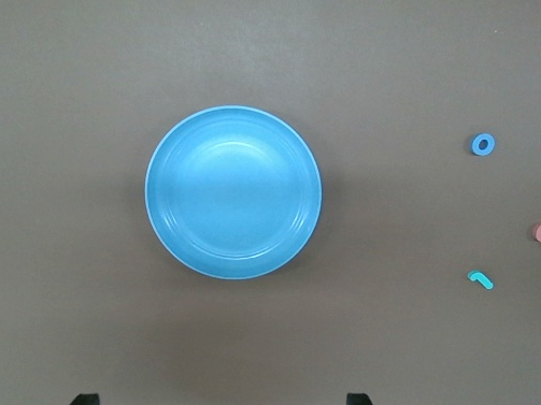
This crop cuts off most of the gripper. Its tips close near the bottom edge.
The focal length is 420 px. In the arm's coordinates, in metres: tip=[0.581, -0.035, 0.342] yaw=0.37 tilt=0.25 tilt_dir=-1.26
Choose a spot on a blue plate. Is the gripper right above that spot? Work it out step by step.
Blue plate: pixel (232, 192)
Where the gripper would land: (245, 201)
Error right in the picture ≈ -0.014 m
Error up in the picture ≈ 0.010 m
Picture right, in the arm's axes = (cos(yaw), sin(yaw)) = (cos(0.37), sin(0.37)) = (0.932, 0.362)
Picture up, in the arm's axes = (-sin(yaw), cos(yaw)) = (-0.362, 0.932)
Move = error right * picture right + error up * picture up = -0.014 * (0.932, 0.362) + 0.010 * (-0.362, 0.932) = (-0.017, 0.004) m
New position = tip + move = (0.581, -0.035) + (-0.017, 0.004) = (0.564, -0.031) m
Length of the move = sqrt((-0.017)^2 + 0.004^2) = 0.017 m
Lined up (within 0.02 m)? 0.017 < 0.02, so yes
